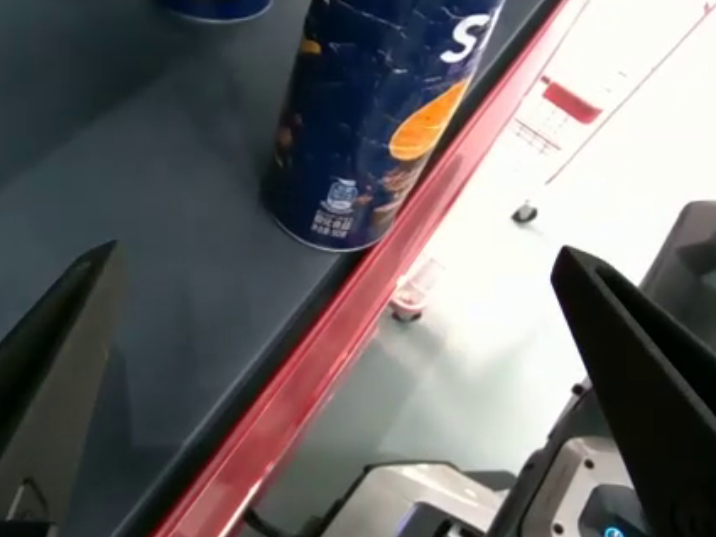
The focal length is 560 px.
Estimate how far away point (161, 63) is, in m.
0.300
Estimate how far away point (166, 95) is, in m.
0.289
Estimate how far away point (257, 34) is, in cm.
32.4
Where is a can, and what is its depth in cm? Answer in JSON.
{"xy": [397, 27], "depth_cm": 16.3}
